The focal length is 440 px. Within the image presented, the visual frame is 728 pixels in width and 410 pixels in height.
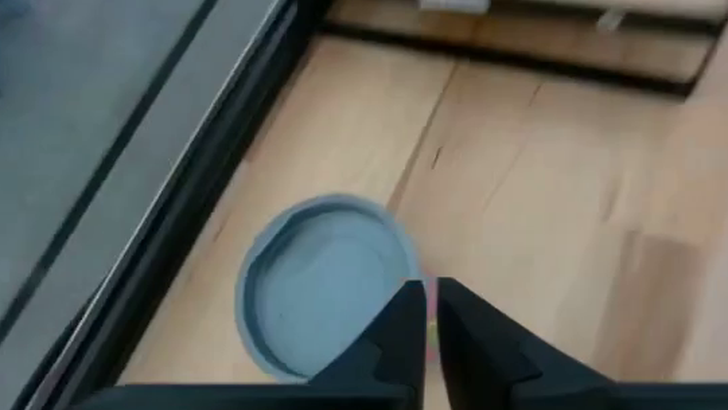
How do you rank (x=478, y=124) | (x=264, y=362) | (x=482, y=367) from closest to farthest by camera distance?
(x=482, y=367) < (x=264, y=362) < (x=478, y=124)

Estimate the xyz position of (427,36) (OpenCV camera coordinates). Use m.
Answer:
(0.035, -0.091, 0.238)

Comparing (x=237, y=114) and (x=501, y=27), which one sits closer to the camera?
(x=501, y=27)

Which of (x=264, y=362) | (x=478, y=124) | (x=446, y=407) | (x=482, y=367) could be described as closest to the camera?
(x=482, y=367)

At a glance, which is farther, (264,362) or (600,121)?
(600,121)

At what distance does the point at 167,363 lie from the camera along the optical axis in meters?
0.223

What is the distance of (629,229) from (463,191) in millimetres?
69

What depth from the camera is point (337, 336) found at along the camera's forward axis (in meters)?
0.152

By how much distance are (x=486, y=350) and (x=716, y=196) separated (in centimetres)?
15.1

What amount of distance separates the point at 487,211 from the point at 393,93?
0.277 ft

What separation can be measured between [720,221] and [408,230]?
122mm

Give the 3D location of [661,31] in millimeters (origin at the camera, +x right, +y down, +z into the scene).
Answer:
(109, -64, 155)

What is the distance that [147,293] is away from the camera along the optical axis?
0.785 feet

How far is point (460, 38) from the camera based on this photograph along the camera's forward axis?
0.230 meters

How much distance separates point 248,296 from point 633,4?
0.574 ft

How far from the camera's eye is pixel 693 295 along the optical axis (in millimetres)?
150

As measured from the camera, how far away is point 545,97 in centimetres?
20.0

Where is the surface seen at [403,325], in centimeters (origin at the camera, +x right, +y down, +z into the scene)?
(0.7, 2.2, 7.7)

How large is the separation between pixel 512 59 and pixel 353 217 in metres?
0.122

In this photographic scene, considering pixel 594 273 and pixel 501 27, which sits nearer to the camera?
pixel 594 273

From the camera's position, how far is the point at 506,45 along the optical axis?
218 millimetres

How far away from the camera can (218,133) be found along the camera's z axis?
0.811ft

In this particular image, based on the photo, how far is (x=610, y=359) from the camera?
153mm
